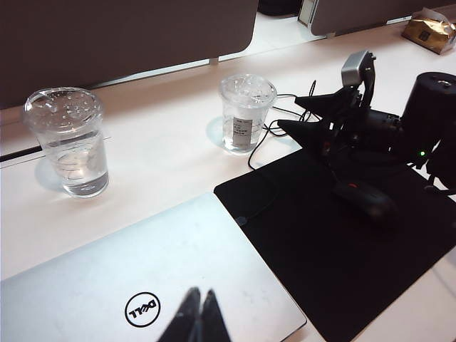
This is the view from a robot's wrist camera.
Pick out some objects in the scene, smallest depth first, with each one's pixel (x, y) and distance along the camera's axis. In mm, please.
1. clear plastic cup: [65, 122], 398 mm
2. silver Dell laptop: [129, 283], 400 mm
3. black mouse pad: [343, 268], 462 mm
4. black computer mouse: [376, 204], 514 mm
5. clear plastic cup: [247, 98], 517 mm
6. dark gray desk divider: [50, 43], 559 mm
7. gold foil package: [430, 29], 958 mm

